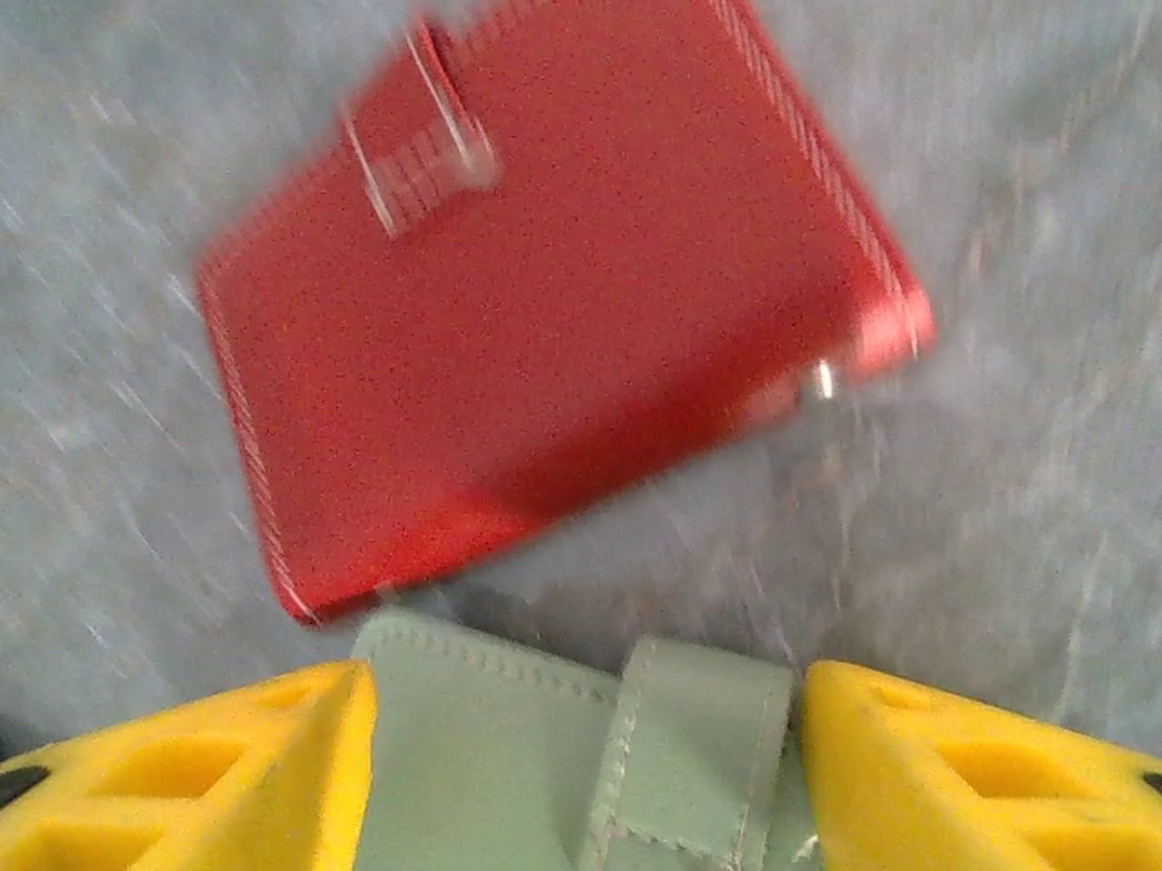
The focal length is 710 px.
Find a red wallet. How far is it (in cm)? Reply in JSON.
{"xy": [571, 253], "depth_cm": 9.9}
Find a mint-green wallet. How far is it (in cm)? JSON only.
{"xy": [521, 761], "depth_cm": 9.8}
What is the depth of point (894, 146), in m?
0.101
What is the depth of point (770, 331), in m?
0.089
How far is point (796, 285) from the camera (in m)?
0.089
